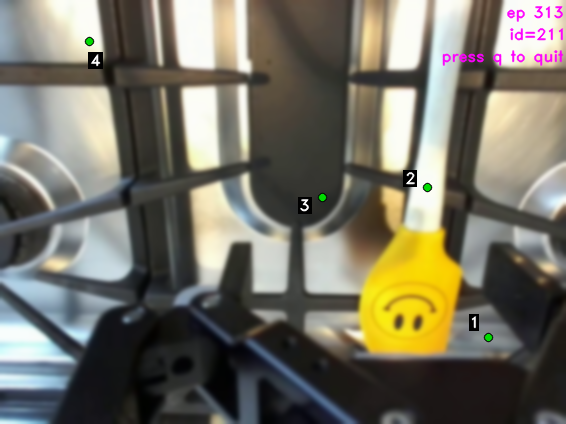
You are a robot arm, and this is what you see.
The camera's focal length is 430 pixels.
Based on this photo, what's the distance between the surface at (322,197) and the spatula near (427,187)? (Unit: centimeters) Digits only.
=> 13.8
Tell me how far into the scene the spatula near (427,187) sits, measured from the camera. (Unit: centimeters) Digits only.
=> 19.4
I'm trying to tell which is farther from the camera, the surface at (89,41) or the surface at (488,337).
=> surface at (488,337)
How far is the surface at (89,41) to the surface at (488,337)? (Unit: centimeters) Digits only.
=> 40.6
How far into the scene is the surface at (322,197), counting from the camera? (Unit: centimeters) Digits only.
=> 32.7
